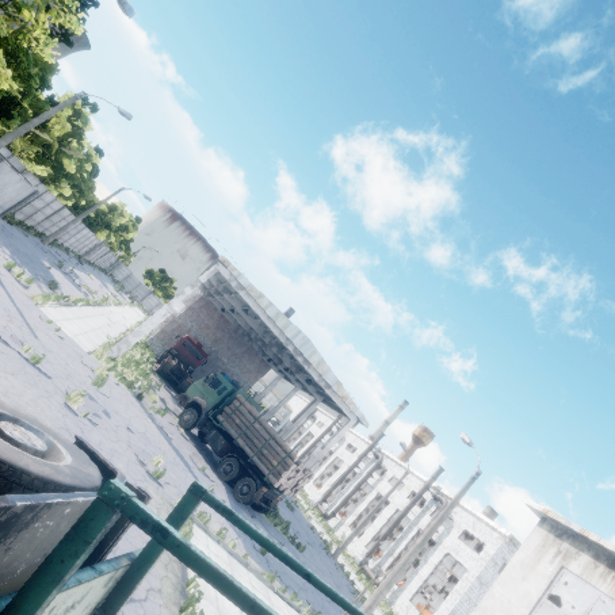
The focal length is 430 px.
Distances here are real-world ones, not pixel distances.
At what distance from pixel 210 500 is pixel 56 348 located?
17076 millimetres

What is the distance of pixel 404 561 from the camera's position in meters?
17.3

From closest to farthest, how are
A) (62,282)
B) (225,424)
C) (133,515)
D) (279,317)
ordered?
(133,515)
(225,424)
(279,317)
(62,282)

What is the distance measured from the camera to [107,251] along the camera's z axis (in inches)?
3081

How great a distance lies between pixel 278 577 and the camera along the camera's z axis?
1707 centimetres

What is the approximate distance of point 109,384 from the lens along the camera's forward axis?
2038 centimetres

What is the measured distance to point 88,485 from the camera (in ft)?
10.4

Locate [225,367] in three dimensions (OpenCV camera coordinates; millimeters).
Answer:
(-8345, 6519, 46677)

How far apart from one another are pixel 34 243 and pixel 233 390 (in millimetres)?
24080

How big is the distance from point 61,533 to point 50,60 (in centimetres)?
1323

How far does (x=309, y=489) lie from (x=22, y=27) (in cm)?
5900

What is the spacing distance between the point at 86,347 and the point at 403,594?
33003 millimetres

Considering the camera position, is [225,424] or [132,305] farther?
[132,305]

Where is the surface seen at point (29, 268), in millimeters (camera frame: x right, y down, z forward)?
(-15950, -2124, 27268)

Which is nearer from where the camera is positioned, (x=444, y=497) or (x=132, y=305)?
(x=444, y=497)

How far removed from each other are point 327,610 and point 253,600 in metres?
21.1

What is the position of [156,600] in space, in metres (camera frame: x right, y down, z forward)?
(-2.99, 5.95, 8.90)

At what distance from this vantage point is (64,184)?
46.9 meters

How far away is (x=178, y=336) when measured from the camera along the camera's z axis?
141 feet

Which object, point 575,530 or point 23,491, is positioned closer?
point 23,491

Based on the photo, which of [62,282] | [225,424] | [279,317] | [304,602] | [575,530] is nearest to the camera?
[575,530]

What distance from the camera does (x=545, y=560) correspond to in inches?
460

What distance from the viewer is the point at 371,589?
35.5 m
